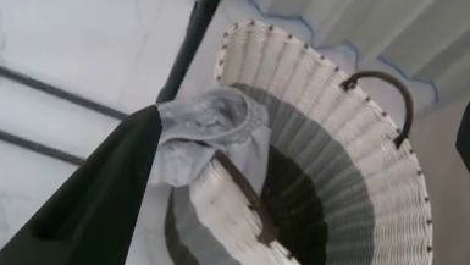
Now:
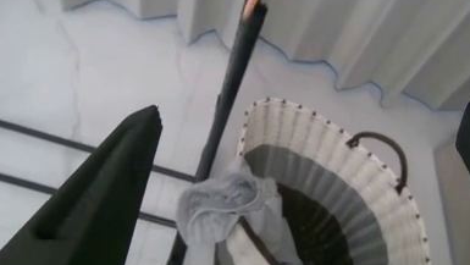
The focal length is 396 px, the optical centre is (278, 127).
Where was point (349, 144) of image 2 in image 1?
[344, 86]
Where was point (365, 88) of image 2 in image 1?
[341, 49]
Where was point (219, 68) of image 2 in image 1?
[182, 7]
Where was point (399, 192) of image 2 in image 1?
[398, 145]
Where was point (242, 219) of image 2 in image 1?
[218, 154]
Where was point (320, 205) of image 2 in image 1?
[293, 164]
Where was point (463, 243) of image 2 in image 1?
[432, 218]
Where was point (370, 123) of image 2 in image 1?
hidden
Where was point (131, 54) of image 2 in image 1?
out of view
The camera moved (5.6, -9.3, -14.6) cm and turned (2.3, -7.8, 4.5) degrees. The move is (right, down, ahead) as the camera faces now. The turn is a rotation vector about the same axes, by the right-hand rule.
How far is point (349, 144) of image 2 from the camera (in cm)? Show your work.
Match in image 1: (344, 86)
Lens distortion: small
Without the rotation = (344, 86) rotated by (-2.3, 7.8, -4.5) degrees = (398, 94)
Disparity in y = 94 − 144 = -50 px
Pixels from centre = 94 − 127 = -33 px
Depth = (focal length × move down − pixels from centre × move ahead) ÷ disparity = (396 × (-9.3) − (-33) × (-14.6)) ÷ (-50) = (-3682.8 − 481.8) ÷ (-50) = -4164.6 ÷ (-50) = 83.3 cm
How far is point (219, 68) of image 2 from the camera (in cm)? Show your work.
Match in image 1: (182, 7)
Lens distortion: small
Without the rotation = (182, 7) rotated by (-2.3, 7.8, -4.5) degrees = (230, 32)
Disparity in y = 32 − 68 = -36 px
Pixels from centre = 32 − 127 = -95 px
Depth = (focal length × move down − pixels from centre × move ahead) ÷ disparity = (396 × (-9.3) − (-95) × (-14.6)) ÷ (-36) = (-3682.8 − 1387) ÷ (-36) = -5069.8 ÷ (-36) = 140.8 cm
